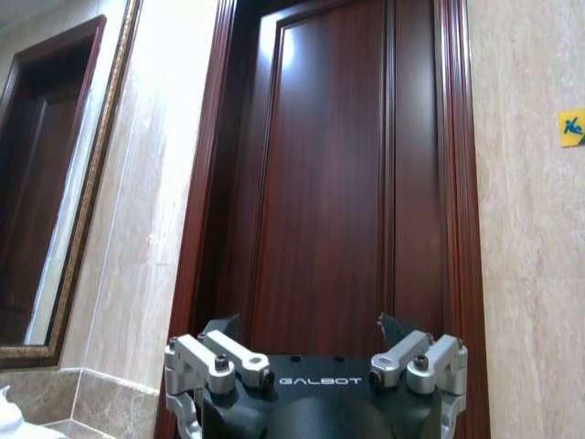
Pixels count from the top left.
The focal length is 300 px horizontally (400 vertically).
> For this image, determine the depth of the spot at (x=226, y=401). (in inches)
4.6
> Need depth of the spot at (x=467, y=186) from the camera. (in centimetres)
64.6
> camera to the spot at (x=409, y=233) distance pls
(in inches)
30.2
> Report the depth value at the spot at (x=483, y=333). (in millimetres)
569
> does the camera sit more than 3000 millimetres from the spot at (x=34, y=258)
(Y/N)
N
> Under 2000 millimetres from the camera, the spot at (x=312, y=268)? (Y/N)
Y
